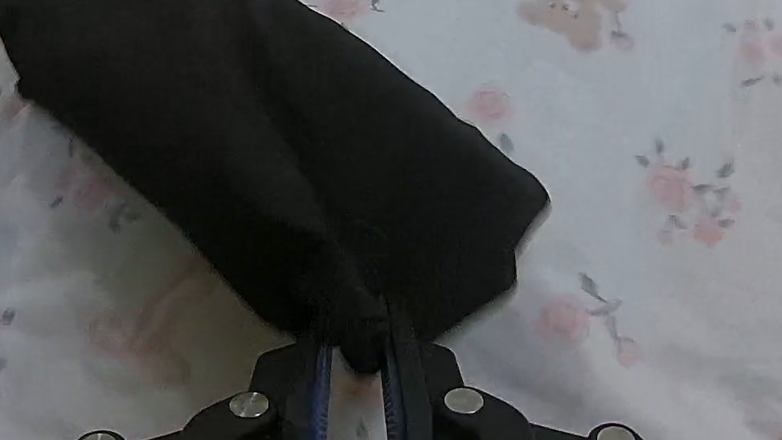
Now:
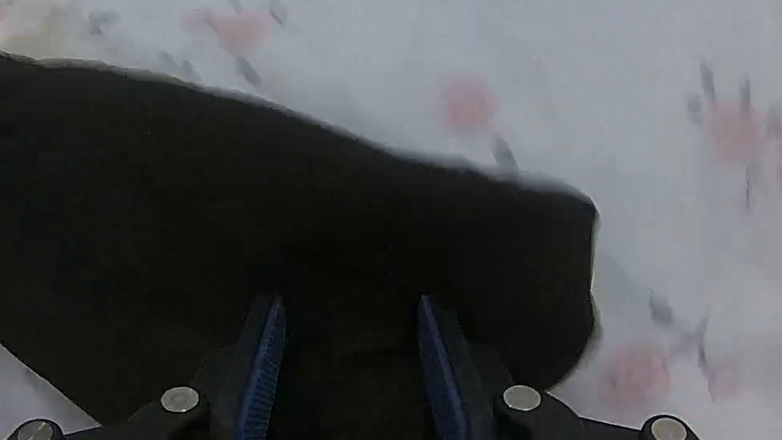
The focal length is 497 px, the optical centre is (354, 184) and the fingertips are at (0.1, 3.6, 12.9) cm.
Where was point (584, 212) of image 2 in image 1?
[540, 192]
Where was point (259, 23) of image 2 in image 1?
[360, 6]
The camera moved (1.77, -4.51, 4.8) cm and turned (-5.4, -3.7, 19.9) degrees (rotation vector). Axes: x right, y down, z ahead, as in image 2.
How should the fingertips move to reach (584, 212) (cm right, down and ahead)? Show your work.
Same point in image 1: (540, 192)
Lens distortion: large, but it mostly cancels out here
Corrected for the turn = (540, 192) rotated by (5.4, 3.7, -19.9) degrees = (562, 74)
Parallax in y = 74 - 212 = -138 px
Pixels from centre = 74 - 184 = -110 px
Depth = (focal length * move down - pixels from centre * move ahead) / parallax = (497 * (-4.51) - (-110) * 4.8) / (-138) = (-2241.47 - (-528)) / (-138) = -1713.47 / (-138) = 12.4 cm
Right of the camera ≈ 6.2 cm
Down from the camera ≈ 0.8 cm
Offset = (right, down, depth) - fingertips = (6.2, 0.8, 12.4) - (0.1, 3.6, 12.9) = (6.1, -2.8, -0.5) cm
Would the fingertips close on that exact spot? no
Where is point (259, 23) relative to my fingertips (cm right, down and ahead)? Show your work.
Same point in image 1: (360, 6)
Lens distortion: small
Corrected for the turn = (360, 6) rotated by (5.4, 3.7, -19.9) degrees = (321, -44)
Parallax in y = -44 - 23 = -67 px
Pixels from centre = -44 - 184 = -228 px
Depth = (focal length * move down - pixels from centre * move ahead) / parallax = (497 * (-4.51) - (-228) * 4.8) / (-67) = (-2241.47 - (-1094.4)) / (-67) = -1147.07 / (-67) = 17.1 cm
Right of the camera ≈ -3.5 cm
Down from the camera ≈ -5.8 cm
Offset = (right, down, depth) - fingertips = (-3.5, -5.8, 17.1) - (0.1, 3.6, 12.9) = (-3.6, -9.4, 4.2) cm
Would the fingertips close on that exact spot? no
